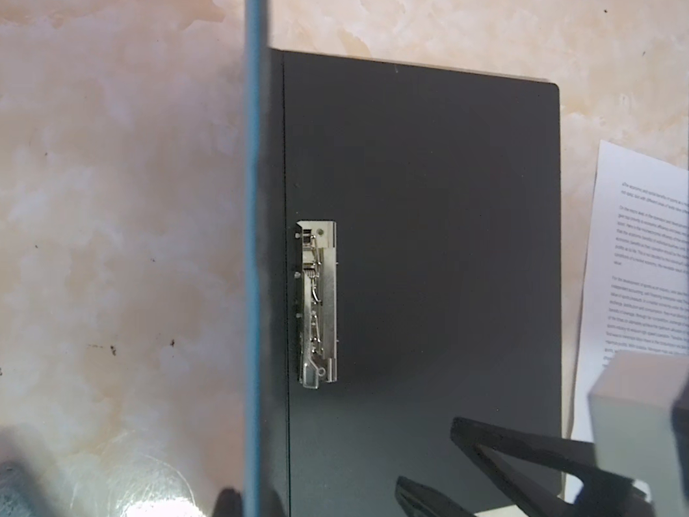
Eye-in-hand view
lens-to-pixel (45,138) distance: 0.213 m.
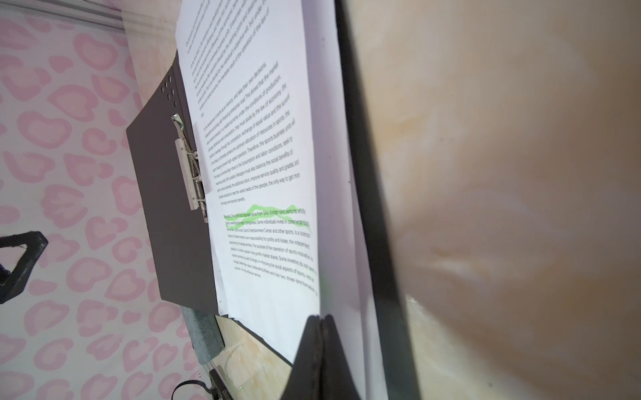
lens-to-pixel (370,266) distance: 0.106 m.
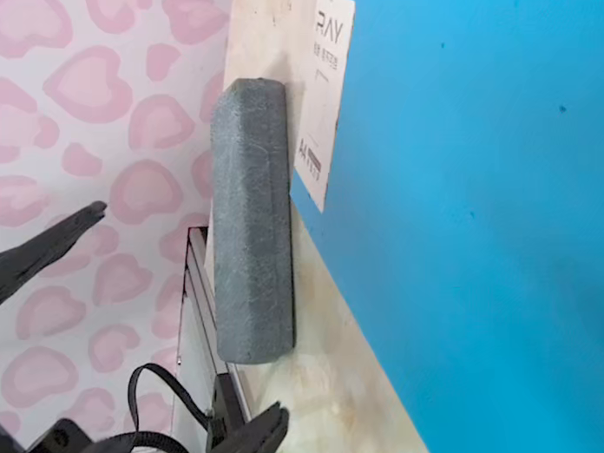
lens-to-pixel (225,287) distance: 0.387 m.
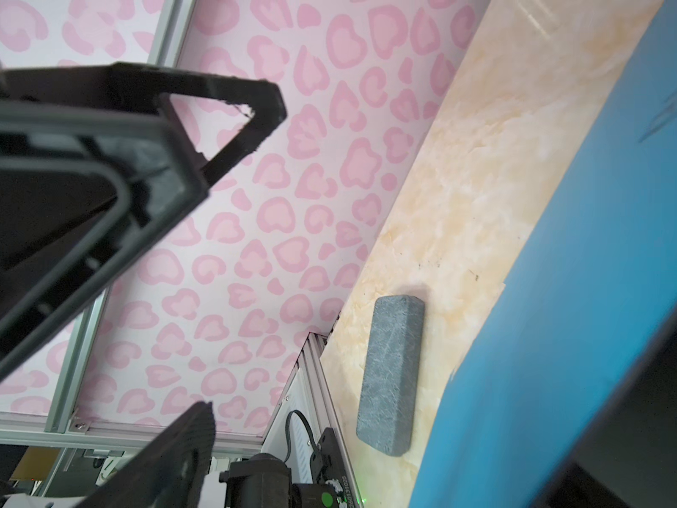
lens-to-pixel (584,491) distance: 0.058 m.
